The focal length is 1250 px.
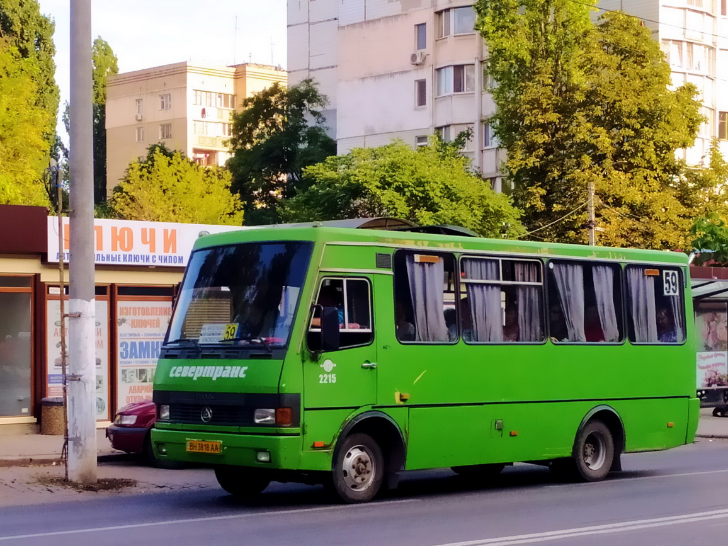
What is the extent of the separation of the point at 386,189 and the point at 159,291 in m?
20.6

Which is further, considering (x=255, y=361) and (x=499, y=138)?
(x=499, y=138)

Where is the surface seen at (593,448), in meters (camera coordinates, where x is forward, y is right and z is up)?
(15.78, 2.92, -2.22)

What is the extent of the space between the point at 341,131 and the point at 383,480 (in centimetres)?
5741

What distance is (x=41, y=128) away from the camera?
4808 cm

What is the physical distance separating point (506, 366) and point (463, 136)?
45546 mm

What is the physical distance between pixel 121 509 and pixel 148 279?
36.6 ft

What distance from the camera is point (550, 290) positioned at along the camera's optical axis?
15.2m

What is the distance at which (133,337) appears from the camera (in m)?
23.3

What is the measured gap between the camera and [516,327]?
14750 millimetres

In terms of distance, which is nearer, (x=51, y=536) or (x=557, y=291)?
(x=51, y=536)

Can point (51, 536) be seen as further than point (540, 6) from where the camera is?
No

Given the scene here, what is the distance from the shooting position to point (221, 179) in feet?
234

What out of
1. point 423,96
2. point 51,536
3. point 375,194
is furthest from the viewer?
point 423,96

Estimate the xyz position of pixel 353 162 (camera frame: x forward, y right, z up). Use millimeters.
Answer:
(46728, -390, 4159)

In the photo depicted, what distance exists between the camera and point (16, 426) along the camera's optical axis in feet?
71.0

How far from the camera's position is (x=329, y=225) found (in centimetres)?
1436

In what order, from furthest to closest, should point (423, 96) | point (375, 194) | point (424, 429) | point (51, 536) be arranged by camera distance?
point (423, 96)
point (375, 194)
point (424, 429)
point (51, 536)

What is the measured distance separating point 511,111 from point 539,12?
3.74 metres

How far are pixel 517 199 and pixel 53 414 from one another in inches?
1112

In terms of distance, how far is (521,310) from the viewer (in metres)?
14.8

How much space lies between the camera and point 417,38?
65.5 metres

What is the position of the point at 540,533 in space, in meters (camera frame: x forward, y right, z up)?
(10.71, 1.52, -2.24)
